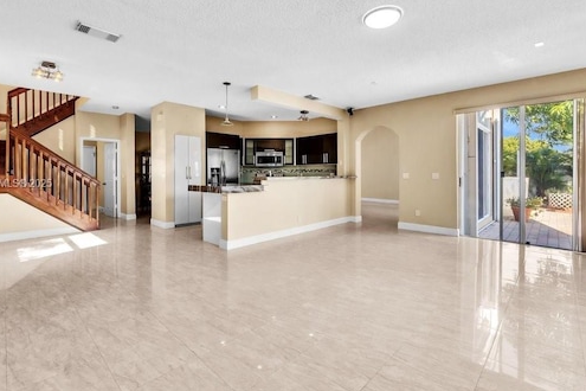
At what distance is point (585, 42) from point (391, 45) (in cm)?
220

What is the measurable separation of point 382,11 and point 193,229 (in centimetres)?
539

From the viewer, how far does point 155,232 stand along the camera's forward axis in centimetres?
610

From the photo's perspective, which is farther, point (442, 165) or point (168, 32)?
point (442, 165)

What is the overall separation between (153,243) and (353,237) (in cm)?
359

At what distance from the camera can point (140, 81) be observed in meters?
4.76

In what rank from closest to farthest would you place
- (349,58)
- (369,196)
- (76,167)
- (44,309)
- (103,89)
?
(44,309) < (349,58) < (103,89) < (76,167) < (369,196)

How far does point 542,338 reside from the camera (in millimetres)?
2327

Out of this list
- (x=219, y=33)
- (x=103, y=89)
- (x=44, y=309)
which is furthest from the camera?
(x=103, y=89)

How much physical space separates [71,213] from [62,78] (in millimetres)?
2895

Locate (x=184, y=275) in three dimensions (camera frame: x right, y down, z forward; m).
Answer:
(-1.30, 0.94, 3.58)

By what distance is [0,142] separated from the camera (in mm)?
5521

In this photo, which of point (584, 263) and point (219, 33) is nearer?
point (219, 33)

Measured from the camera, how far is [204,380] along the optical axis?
1.77 metres

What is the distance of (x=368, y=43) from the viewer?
346 cm

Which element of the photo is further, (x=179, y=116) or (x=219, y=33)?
(x=179, y=116)

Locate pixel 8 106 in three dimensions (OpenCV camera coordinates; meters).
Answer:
(-5.32, -1.67, 5.39)

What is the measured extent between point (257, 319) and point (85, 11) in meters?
3.13

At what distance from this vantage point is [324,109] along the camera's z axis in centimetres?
670

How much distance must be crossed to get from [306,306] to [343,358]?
2.66 ft

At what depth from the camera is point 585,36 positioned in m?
3.42

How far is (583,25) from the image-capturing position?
3.16m

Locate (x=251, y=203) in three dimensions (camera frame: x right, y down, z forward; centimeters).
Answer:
(-72, 12, 513)
